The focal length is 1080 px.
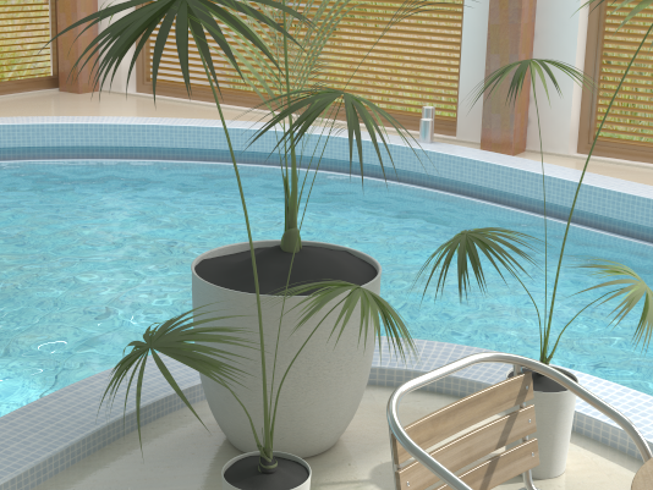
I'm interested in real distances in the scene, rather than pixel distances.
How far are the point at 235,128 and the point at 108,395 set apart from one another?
18.6ft

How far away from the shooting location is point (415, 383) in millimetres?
2632

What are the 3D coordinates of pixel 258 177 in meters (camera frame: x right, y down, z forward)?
(-0.57, -0.57, 9.16)

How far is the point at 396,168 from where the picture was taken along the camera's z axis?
29.7 feet

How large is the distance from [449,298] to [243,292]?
116 inches

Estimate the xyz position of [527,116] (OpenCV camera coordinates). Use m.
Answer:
(1.72, -1.10, 9.20)

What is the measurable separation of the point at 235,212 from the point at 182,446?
4.28m

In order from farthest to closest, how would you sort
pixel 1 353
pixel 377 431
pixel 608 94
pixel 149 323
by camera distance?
pixel 608 94 → pixel 149 323 → pixel 1 353 → pixel 377 431

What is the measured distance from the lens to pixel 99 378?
423cm

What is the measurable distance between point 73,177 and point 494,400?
6754 mm

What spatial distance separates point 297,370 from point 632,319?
9.98ft

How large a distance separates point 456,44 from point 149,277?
181 inches

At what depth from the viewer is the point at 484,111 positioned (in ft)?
29.9

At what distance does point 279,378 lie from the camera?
11.7 ft

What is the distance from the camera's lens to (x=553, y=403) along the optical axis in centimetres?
360

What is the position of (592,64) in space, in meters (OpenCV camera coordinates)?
(2.25, -1.53, 9.03)

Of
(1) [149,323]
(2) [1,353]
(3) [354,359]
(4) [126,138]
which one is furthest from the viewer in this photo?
(4) [126,138]

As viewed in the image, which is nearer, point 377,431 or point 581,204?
point 377,431

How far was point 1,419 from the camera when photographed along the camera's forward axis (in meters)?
3.87

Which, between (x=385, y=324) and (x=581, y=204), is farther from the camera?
(x=581, y=204)

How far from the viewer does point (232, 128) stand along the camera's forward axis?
9.54m

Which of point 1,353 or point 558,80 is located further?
point 558,80

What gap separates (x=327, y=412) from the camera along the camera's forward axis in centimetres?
368
